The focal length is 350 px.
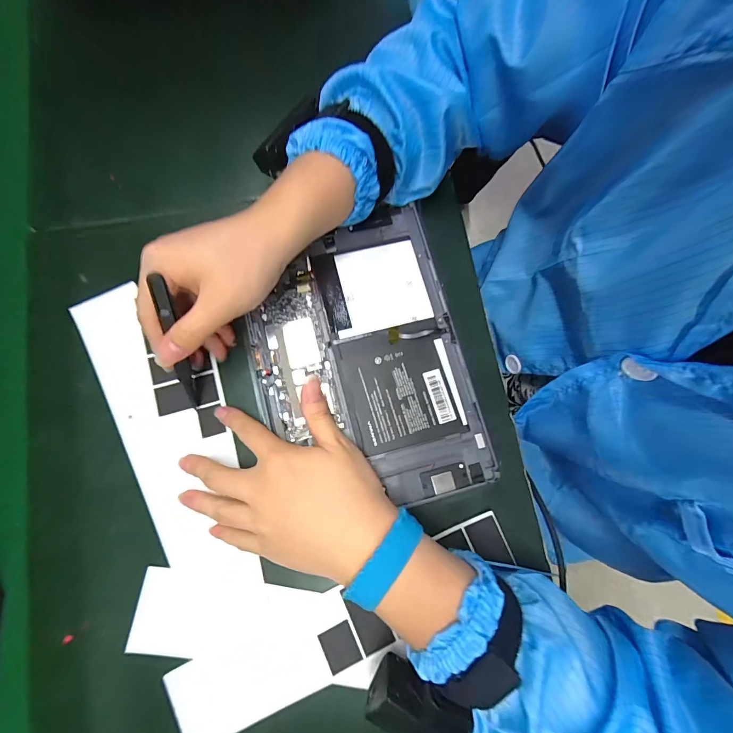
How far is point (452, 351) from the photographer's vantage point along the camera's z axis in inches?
11.55

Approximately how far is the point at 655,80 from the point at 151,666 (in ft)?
1.568

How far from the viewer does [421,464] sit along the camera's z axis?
0.276 metres

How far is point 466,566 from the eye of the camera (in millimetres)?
221

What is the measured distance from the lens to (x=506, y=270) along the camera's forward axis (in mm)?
360

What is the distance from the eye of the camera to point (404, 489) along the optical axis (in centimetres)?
27.3

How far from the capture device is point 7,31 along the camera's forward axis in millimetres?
352

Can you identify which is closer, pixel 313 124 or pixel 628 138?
pixel 628 138

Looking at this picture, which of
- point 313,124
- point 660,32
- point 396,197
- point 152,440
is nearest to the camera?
point 660,32

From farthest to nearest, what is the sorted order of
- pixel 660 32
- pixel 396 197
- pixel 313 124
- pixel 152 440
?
pixel 396 197 > pixel 152 440 > pixel 313 124 > pixel 660 32

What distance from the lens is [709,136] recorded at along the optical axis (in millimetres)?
176

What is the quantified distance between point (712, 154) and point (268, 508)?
0.322 m

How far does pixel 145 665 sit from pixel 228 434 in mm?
169

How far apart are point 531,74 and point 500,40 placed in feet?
0.109

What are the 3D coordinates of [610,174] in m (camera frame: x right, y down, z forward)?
(0.160, -0.126, 0.229)

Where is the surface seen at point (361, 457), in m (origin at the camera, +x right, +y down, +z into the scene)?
(-0.004, 0.065, 0.250)

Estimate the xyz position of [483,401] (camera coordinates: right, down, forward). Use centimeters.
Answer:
(10.5, 3.2, 31.5)

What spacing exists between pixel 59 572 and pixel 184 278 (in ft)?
0.805

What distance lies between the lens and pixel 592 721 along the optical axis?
0.612 feet

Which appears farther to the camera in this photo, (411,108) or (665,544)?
(411,108)

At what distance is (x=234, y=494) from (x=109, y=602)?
0.135 metres

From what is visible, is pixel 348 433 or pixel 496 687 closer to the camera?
pixel 496 687

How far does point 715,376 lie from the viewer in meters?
0.187
